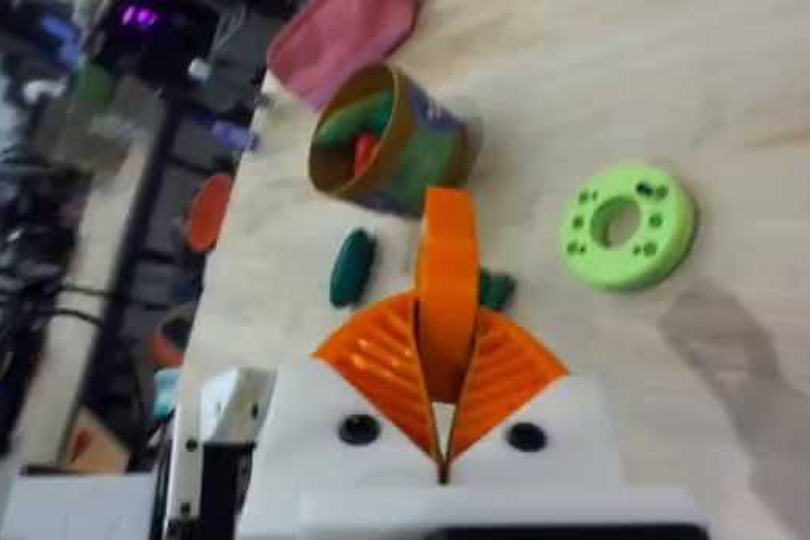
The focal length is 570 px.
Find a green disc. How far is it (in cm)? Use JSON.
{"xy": [628, 266], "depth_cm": 36.1}
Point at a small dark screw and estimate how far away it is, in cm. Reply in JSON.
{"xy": [531, 434], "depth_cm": 12.4}
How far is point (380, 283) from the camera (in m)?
0.592
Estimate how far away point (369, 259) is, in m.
0.613
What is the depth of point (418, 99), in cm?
50.1
